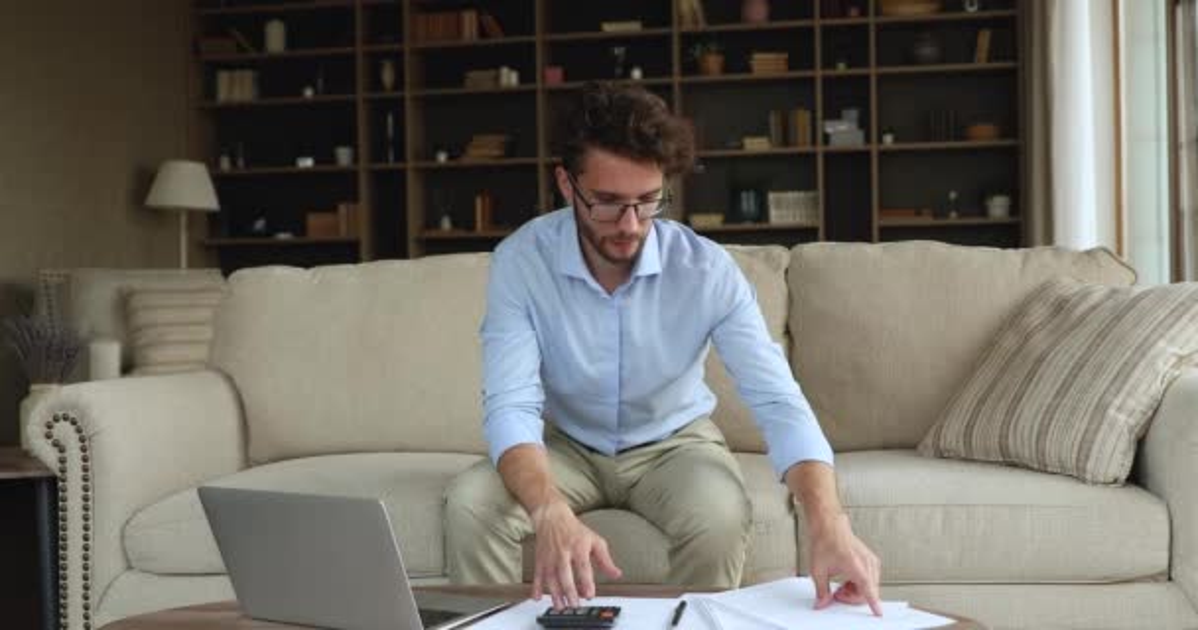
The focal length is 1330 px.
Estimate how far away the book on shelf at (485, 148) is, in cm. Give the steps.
Endpoints: (464, 146), (508, 146)
True span ≈ 23.0 cm
Span in the image = 508 − 464 = 44 px
Depth = focal length × true span / span in the image = 1330 × 23.0 / 44 = 695.2 cm
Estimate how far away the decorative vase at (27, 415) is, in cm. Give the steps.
Endpoints: (53, 383), (22, 449)
True span ≈ 19.3 cm
Span in the image = √((53 − 22)² + (449 − 383)²) = 73 px
Depth = focal length × true span / span in the image = 1330 × 19.3 / 73 = 351.6 cm
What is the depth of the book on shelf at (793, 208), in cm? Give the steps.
Endpoints: (767, 208), (819, 208)
True span ≈ 26.6 cm
Span in the image = 819 − 767 = 52 px
Depth = focal length × true span / span in the image = 1330 × 26.6 / 52 = 680.3 cm
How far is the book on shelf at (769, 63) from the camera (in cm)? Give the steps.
Endpoints: (749, 63), (788, 63)
True span ≈ 19.6 cm
Span in the image = 788 − 749 = 39 px
Depth = focal length × true span / span in the image = 1330 × 19.6 / 39 = 668.4 cm
